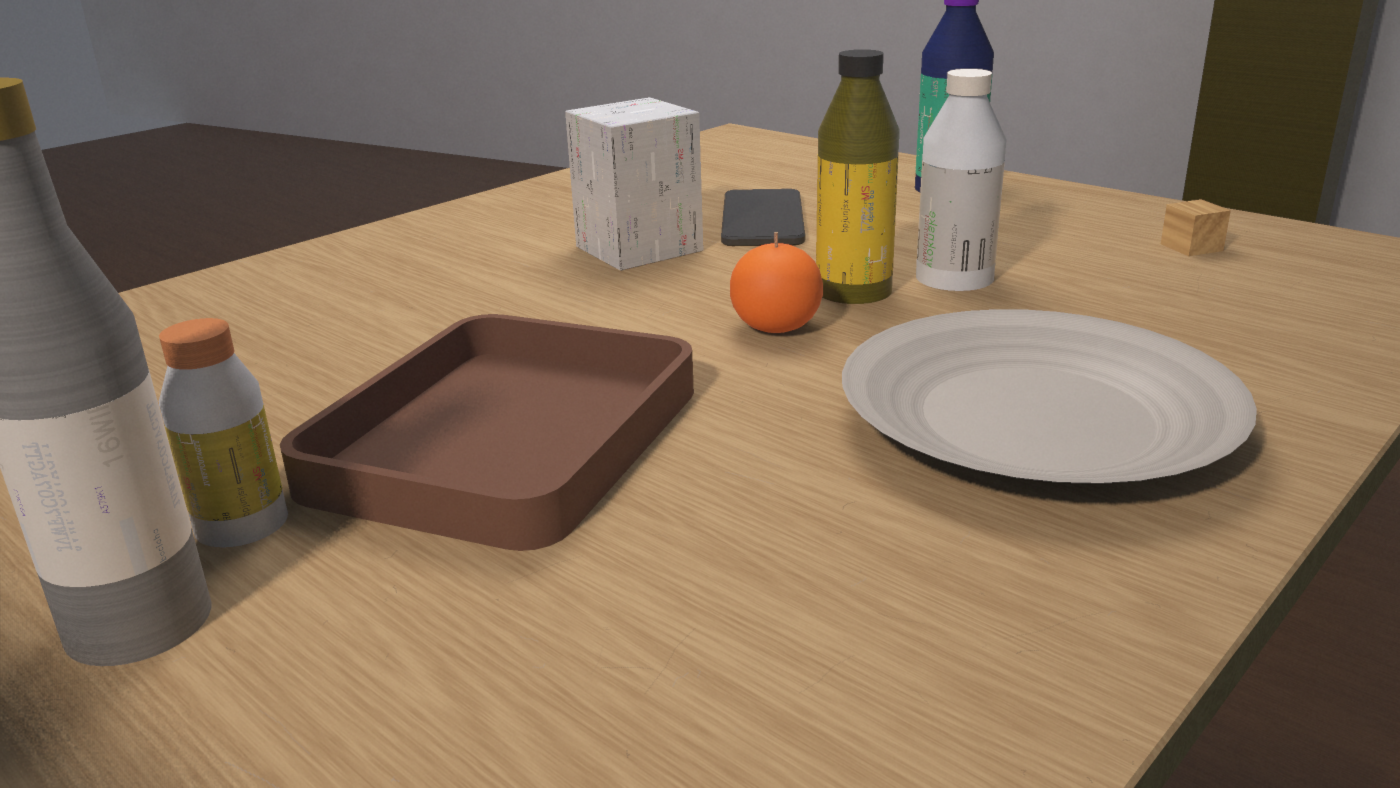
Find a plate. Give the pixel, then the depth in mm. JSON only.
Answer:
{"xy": [1049, 396], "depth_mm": 656}

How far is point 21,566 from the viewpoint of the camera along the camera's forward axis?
535mm

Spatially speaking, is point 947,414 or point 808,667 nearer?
point 808,667

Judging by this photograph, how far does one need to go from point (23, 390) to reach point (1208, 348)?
2.136ft

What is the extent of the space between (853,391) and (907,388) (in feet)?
0.165

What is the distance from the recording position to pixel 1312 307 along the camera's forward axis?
0.775 meters

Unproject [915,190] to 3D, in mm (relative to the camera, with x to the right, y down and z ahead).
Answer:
(204, -192, 1062)

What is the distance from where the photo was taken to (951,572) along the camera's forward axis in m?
0.508

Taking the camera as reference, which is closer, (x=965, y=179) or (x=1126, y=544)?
(x=1126, y=544)

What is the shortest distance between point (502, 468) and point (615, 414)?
82 mm

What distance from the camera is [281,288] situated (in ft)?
2.861

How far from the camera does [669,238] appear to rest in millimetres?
899

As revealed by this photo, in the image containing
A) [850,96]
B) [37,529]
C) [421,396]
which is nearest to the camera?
[37,529]

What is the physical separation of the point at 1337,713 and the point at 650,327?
1093mm

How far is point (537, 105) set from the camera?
3.791m

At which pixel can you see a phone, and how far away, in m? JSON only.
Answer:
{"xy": [762, 217], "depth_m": 0.973}

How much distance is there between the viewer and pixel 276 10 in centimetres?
419.3

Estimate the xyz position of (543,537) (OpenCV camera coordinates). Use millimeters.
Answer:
(-74, 68, 534)

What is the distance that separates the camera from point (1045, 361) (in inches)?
27.31
